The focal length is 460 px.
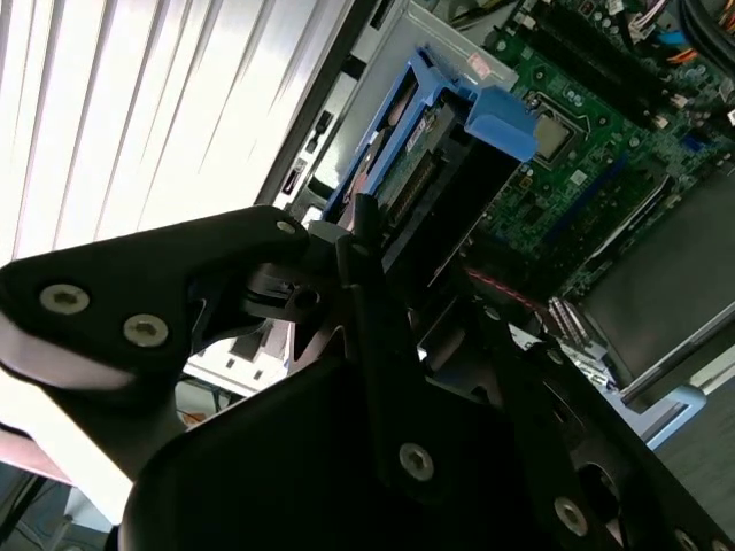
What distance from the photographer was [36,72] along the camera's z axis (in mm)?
419

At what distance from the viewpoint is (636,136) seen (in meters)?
0.414

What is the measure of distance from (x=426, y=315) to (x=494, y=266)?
0.246m

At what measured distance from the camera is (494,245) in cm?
40.7

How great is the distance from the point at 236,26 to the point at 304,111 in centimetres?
19.5

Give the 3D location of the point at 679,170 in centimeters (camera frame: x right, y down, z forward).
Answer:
(29.9, -9.8, 42.9)

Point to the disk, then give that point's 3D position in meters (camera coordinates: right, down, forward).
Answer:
[431,185], at (0.018, -0.024, 0.126)

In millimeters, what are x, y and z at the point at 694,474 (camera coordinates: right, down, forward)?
(1499, 925, 2057)

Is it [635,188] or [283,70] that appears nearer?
[635,188]

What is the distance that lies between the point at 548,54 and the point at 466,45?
16.7 cm

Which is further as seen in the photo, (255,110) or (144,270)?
(255,110)

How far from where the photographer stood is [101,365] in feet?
0.207

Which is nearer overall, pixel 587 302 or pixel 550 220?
pixel 550 220

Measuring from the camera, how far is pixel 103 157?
1.509 feet

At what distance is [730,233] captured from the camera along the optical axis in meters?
0.379

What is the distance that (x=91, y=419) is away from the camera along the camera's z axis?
0.213ft

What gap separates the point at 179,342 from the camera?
0.232 ft

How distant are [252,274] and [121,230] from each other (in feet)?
1.555
